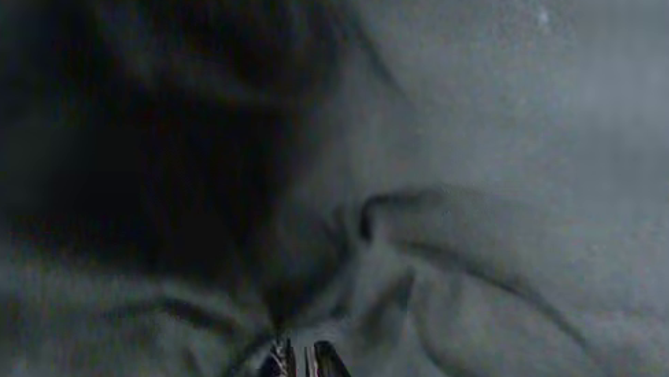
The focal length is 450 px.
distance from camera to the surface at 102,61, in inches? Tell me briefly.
Its depth is about 6.6 inches.
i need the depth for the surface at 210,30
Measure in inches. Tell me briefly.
6.4 inches or so.
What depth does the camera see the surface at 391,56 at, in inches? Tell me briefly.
The surface at 391,56 sits about 5.6 inches away.
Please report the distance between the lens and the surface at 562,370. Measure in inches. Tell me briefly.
5.0 inches from the camera.
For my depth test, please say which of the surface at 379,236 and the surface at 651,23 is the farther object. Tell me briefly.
The farther one is the surface at 379,236.
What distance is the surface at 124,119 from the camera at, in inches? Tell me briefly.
Somewhere near 6.6 inches.
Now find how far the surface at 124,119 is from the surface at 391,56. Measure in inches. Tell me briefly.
I get 4.1 inches.
